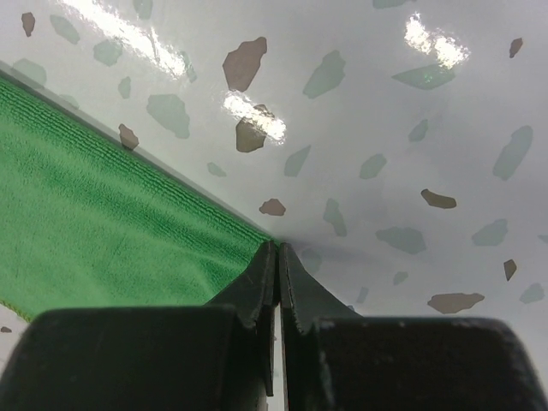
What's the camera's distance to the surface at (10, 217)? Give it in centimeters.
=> 16.8
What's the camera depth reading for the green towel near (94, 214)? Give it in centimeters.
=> 15.6
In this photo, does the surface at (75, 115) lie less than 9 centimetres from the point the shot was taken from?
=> No.
